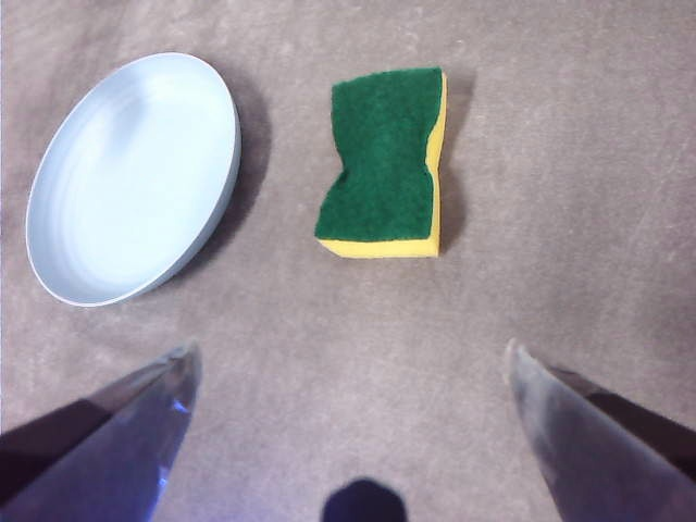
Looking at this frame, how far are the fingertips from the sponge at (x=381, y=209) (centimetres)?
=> From the end effector fingertips to the sponge at (x=381, y=209) it is 13.6 centimetres.
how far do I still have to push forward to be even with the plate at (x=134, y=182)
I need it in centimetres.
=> The axial distance from the jaws to the plate at (x=134, y=182) is 26.3 centimetres.
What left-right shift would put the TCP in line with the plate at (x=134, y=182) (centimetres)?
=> The arm's lateral step to align the jaws with the plate at (x=134, y=182) is 17.2 centimetres left.
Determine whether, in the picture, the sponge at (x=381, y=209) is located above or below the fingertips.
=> The sponge at (x=381, y=209) appears above the fingertips in the picture.
